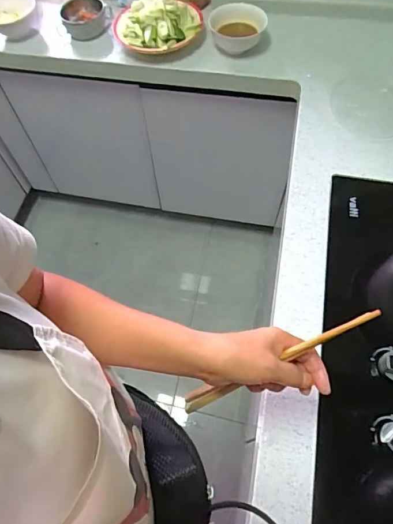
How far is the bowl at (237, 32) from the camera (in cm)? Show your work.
Endpoints: (207, 24), (267, 24)
Physical size ≈ 13.8 cm
Apparent size = 267 − 207 = 60 px
Focal length ≈ 400 px
Depth = focal length × physical size ÷ apparent size = 400 × 13.8 ÷ 60 = 92.0 cm
